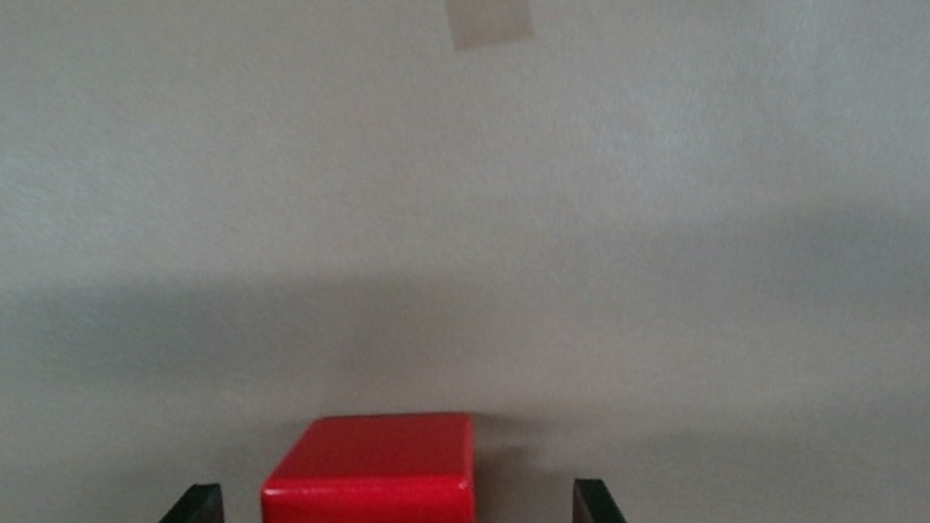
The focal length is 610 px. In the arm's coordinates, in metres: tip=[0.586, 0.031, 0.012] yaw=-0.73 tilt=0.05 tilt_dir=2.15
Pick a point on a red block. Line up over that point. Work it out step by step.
Red block: pixel (371, 522)
Spot straight below the gripper: (401, 494)
Gap right in the picture ≈ -0.004 m
Gap up in the picture ≈ 0.006 m (measured parallel to the ground, though from here the point appears below the landing spot)
Picture right, in the arm's axes = (cos(yaw), sin(yaw)) = (cos(-0.73), sin(-0.73)) = (0.745, -0.667)
Picture up, in the arm's axes = (-sin(yaw), cos(yaw)) = (0.667, 0.745)
Move = gap right × picture right + gap up × picture up = -0.004 × (0.745, -0.667) + 0.006 × (0.667, 0.745) = (0.001, 0.007) m
Target = tip + move = (0.586, 0.031) + (0.001, 0.007) = (0.587, 0.038) m
Distance to move = √(0.001² + 0.007²) = 0.007 m
Lined up already (within 0.02 m)? 0.007 < 0.02, so yes
